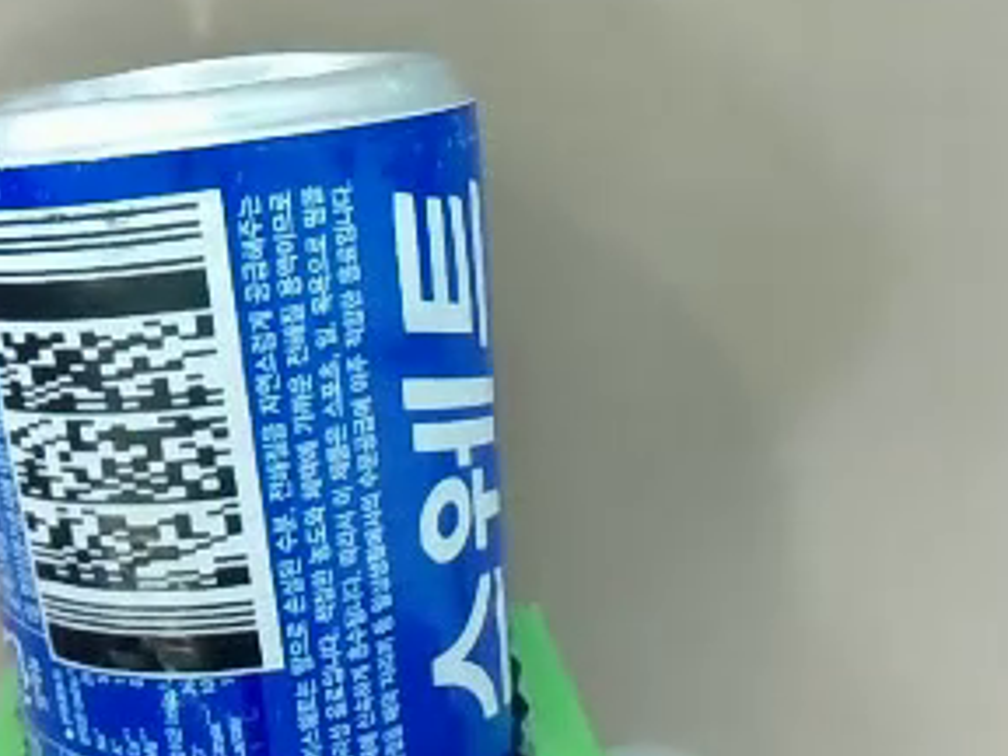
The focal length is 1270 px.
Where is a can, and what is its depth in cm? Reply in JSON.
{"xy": [211, 267], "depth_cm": 9.8}
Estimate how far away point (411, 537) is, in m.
0.107
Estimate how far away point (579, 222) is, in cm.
15.9
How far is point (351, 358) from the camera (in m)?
0.102
